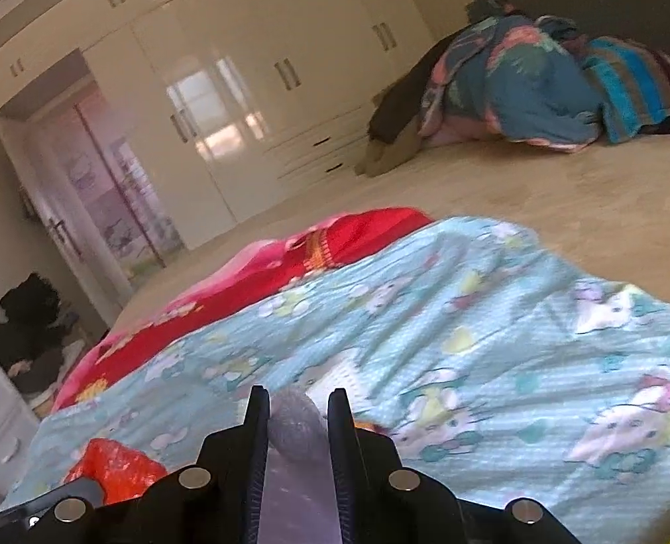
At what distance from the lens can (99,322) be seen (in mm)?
2617

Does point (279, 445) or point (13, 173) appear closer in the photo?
point (279, 445)

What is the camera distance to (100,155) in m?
3.16

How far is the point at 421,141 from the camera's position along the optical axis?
1.59 metres

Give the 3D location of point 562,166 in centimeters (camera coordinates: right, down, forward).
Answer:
(53.9, -25.3, 82.9)

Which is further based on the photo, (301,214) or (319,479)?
(301,214)

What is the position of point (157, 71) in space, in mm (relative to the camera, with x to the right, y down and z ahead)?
(-1198, -1425, 2402)

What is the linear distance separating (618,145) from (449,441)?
891 mm

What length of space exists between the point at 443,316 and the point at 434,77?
46.23 inches

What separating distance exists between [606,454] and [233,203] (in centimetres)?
279.5

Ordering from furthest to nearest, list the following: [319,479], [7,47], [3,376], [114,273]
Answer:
[114,273] → [7,47] → [3,376] → [319,479]

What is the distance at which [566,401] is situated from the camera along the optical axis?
0.916ft

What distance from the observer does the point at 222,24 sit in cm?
241.7

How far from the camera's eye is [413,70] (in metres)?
1.50

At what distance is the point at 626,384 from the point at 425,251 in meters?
0.41

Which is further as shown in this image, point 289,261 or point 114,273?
point 114,273

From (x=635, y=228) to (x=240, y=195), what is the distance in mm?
2606

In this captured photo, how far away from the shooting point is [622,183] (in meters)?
0.62

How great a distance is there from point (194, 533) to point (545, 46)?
3.781ft

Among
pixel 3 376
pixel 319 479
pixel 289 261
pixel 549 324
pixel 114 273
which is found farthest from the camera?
pixel 114 273

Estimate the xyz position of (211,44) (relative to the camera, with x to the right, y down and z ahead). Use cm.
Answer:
(-82.1, -162.0, 244.4)

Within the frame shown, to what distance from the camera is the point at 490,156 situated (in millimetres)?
1145

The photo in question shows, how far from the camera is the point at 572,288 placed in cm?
37.2
